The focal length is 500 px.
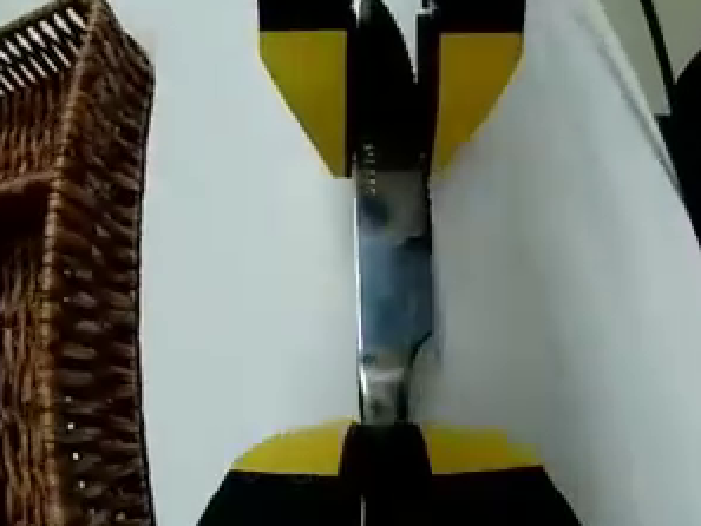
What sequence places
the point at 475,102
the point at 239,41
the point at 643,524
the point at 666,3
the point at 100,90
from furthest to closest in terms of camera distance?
the point at 666,3 → the point at 239,41 → the point at 100,90 → the point at 643,524 → the point at 475,102

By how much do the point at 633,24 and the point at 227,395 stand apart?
123.2 cm

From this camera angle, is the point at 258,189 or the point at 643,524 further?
the point at 258,189

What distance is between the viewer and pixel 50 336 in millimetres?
138

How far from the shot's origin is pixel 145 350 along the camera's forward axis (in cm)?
18.5

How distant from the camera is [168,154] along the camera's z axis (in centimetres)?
20.8

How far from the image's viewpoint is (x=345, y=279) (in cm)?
17.9

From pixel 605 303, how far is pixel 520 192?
5.2 cm

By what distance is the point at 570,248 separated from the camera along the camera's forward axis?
0.550 ft

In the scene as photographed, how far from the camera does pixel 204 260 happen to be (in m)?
0.191

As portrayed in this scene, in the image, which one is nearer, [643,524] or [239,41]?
[643,524]

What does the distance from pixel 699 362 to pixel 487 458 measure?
118 mm

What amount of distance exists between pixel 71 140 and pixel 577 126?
0.636 ft

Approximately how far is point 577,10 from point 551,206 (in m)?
0.103

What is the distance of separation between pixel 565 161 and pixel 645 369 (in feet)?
0.274

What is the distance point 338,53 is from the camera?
0.104 m

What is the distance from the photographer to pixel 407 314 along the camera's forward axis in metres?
0.120

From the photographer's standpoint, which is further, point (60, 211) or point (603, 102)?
point (603, 102)

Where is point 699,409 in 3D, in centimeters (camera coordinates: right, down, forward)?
(12.4, 5.6, 14.2)

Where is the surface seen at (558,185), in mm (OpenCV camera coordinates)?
(78, -28, 174)

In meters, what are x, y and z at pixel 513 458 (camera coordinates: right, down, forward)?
(0.029, 0.037, 0.084)

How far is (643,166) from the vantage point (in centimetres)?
17.0

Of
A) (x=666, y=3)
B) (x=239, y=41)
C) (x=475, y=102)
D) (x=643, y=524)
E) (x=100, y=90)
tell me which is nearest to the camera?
(x=475, y=102)
